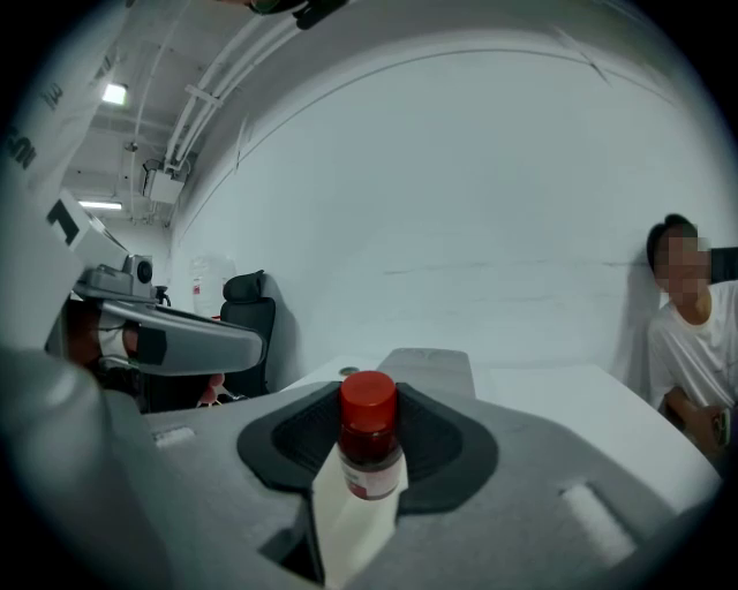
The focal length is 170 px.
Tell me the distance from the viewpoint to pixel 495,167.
40.8 cm
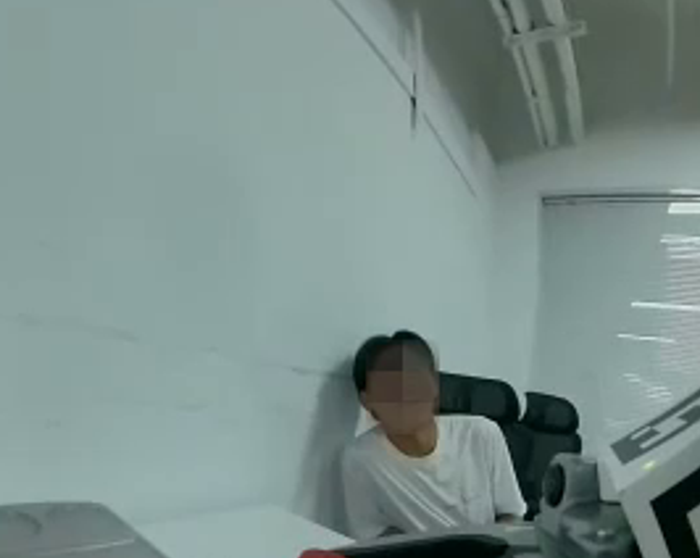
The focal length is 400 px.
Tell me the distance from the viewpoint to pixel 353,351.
113.3 cm
